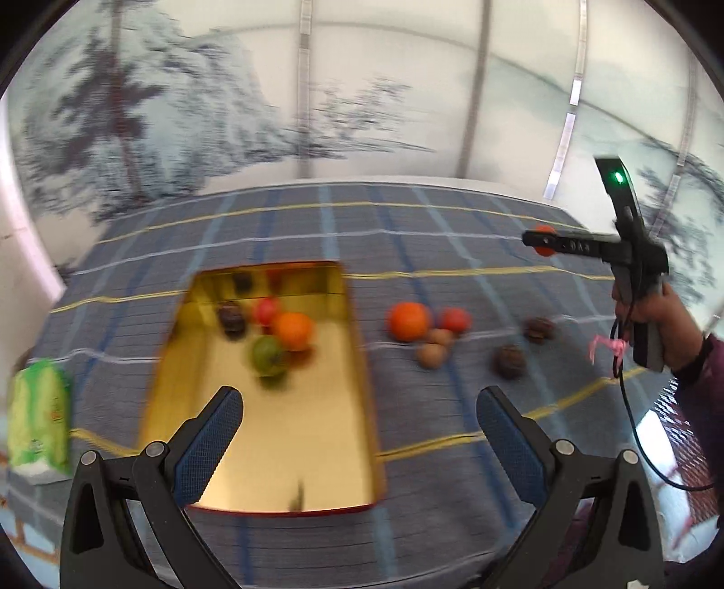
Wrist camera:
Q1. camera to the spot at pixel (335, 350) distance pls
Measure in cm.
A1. I'd estimate 27.3 cm.

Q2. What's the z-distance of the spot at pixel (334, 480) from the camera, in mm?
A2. The spot at pixel (334, 480) sits about 185 mm away.

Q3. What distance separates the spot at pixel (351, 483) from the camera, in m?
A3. That's 0.184 m.

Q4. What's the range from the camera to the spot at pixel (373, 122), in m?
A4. Somewhere near 0.643 m.

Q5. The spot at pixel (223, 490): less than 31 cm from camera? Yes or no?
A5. Yes.

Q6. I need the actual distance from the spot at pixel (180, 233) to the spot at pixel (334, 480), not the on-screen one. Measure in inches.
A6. They're about 18.8 in apart.

